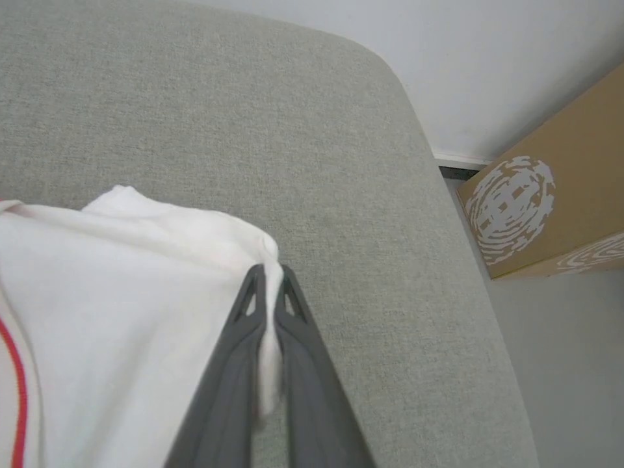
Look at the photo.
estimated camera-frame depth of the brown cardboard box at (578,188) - 594 mm
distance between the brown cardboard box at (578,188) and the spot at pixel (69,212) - 730 mm
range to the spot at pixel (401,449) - 171 mm
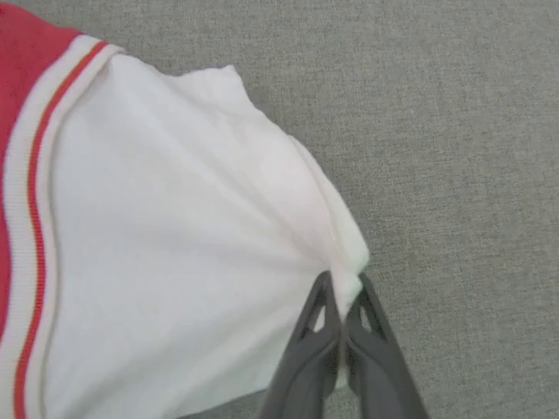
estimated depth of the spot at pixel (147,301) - 144 mm
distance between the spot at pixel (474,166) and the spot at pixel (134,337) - 157 mm
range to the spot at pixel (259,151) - 144 mm
